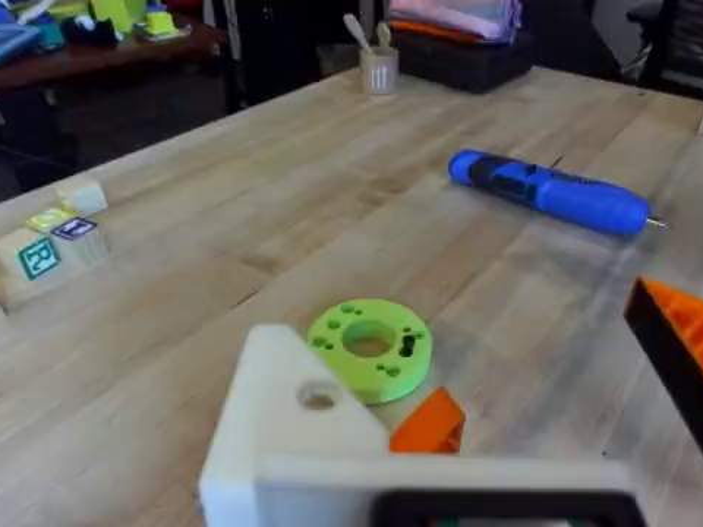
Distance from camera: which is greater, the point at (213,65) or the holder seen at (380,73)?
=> point at (213,65)
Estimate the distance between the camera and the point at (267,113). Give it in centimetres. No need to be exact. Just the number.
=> 76
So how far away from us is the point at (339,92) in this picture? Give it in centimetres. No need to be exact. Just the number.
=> 83
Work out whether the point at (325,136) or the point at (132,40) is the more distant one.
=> point at (132,40)
